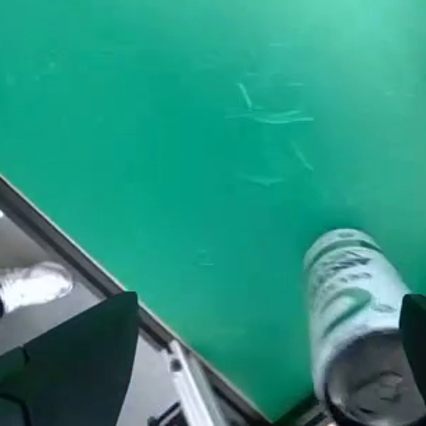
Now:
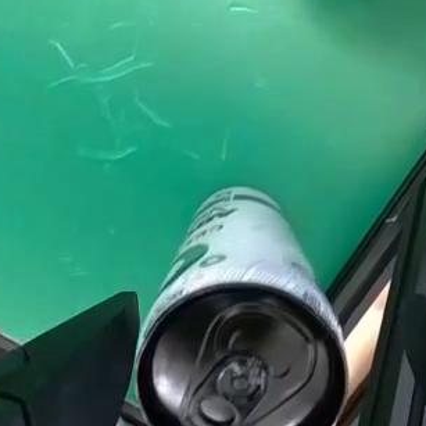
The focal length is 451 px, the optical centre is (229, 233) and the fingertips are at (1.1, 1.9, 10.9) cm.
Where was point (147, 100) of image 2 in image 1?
[301, 145]
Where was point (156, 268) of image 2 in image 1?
[272, 275]
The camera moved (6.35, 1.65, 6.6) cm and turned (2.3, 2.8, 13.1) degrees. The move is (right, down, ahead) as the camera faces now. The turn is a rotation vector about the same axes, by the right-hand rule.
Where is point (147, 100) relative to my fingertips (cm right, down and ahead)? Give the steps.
In image 1: (301, 145)
Lens distortion: small
Corrected for the turn = (301, 145) rotated by (-2.3, -2.8, -13.1) degrees = (259, 153)
Disparity in x = 259 - 147 = 112 px
Pixels from centre = 259 - 229 = 30 px
Depth = (focal length * move right - pixels from centre * move ahead) / disparity = (451 * 6.35 - 30 * 6.6) / 112 = (2863.85 - 198) / 112 = 2665.85 / 112 = 23.8 cm
Right of the camera = (x - centre x) * depth / focal length = (147 - 229) * 23.8 / 451 = -4.3 cm
Down from the camera = (y - centre y) * depth / focal length = (100 - 233) * 23.8 / 451 = -7.0 cm
From the fingertips = (right, down, depth) - fingertips = (-4.3, -7.0, 23.8) - (1.1, 1.9, 10.9) = (-5.4, -8.9, 12.9) cm
Between the fingers? no
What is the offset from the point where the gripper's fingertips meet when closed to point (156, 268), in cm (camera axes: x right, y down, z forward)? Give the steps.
In image 1: (272, 275)
Lens distortion: small
Corrected for the turn = (272, 275) rotated by (-2.3, -2.8, -13.1) degrees = (261, 285)
Disparity in x = 261 - 156 = 105 px
Pixels from centre = 261 - 229 = 32 px
Depth = (focal length * move right - pixels from centre * move ahead) / disparity = (451 * 6.35 - 32 * 6.6) / 105 = (2863.85 - 211.2) / 105 = 2652.65 / 105 = 25.3 cm
Right of the camera = (x - centre x) * depth / focal length = (156 - 229) * 25.3 / 451 = -4.1 cm
Down from the camera = (y - centre y) * depth / focal length = (268 - 233) * 25.3 / 451 = 2.0 cm
From the fingertips = (right, down, depth) - fingertips = (-4.1, 2.0, 25.3) - (1.1, 1.9, 10.9) = (-5.2, 0.1, 14.4) cm
Between the fingers? no
